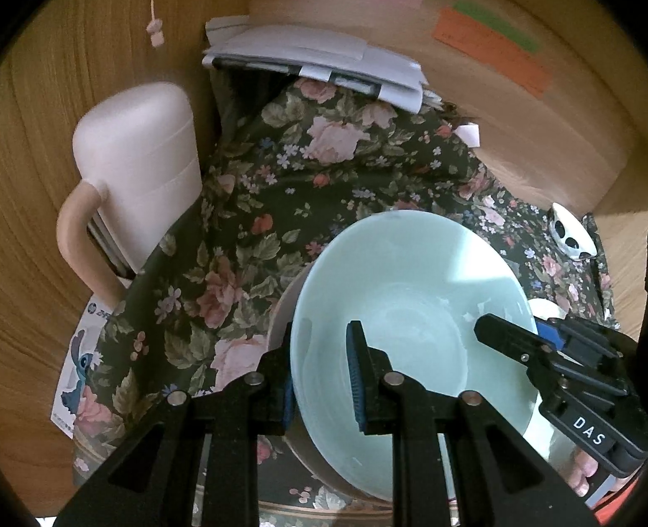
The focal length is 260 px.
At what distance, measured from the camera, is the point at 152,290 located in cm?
12.7

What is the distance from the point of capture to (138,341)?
0.116 meters

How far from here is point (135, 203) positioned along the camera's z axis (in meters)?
0.115

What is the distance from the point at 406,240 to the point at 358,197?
0.151 metres

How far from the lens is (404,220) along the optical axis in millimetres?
128

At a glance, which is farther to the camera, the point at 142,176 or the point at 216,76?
the point at 216,76

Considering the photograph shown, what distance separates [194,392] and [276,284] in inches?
4.08

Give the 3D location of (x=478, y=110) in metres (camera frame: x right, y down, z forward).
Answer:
(0.244, -0.242, 0.299)

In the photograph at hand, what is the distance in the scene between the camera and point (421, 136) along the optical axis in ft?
0.791

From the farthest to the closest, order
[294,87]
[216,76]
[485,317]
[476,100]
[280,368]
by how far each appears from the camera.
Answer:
[476,100]
[216,76]
[294,87]
[485,317]
[280,368]

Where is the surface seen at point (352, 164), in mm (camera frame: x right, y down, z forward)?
(31, -109, 267)

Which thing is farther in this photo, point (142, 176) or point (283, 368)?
point (142, 176)

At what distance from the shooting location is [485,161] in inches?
14.35

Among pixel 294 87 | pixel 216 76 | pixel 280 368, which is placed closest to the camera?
pixel 280 368

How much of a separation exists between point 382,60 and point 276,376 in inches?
11.25

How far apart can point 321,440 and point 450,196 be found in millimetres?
339

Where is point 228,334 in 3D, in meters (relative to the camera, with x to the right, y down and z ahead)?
(-0.067, 0.050, 0.167)

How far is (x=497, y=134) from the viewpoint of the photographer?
31.8cm

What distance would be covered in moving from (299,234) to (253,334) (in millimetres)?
101

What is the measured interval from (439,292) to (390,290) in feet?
0.108

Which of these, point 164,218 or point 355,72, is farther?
point 355,72

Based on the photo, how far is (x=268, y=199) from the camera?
0.827 ft

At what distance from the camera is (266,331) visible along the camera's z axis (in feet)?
0.564
